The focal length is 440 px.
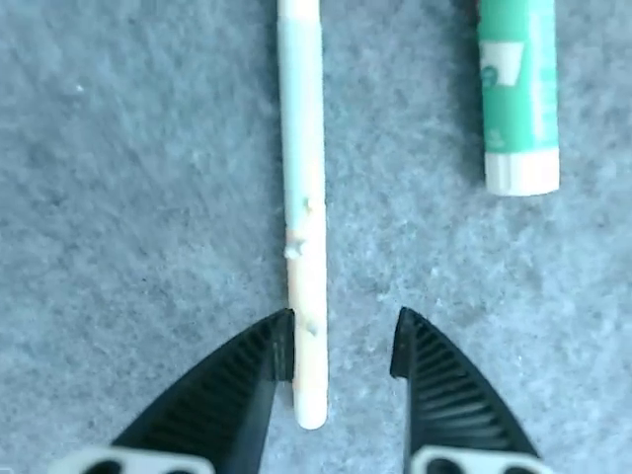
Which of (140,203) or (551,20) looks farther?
(140,203)

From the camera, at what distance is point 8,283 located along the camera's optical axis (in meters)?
0.145

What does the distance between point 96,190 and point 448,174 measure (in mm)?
111

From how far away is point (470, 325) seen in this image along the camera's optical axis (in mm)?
157

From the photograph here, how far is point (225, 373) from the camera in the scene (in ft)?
0.320

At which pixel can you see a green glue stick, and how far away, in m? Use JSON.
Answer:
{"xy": [515, 89], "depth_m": 0.121}

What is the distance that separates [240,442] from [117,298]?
0.087 m

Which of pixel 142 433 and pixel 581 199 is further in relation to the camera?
pixel 581 199

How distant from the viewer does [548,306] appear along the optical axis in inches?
6.18

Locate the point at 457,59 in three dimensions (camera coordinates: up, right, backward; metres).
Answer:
(0.053, 0.039, -0.134)

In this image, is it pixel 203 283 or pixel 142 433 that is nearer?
pixel 142 433

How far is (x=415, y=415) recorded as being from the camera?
8.6 centimetres

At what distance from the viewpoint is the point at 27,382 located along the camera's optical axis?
0.154 metres

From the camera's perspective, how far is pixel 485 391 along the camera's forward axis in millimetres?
93

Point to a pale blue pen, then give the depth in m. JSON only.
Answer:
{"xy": [303, 197], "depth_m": 0.135}

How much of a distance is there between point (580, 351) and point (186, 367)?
0.141 m

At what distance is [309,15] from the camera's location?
121 millimetres

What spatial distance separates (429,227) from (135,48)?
104mm

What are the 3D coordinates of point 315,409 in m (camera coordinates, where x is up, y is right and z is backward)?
(-0.059, -0.004, -0.154)
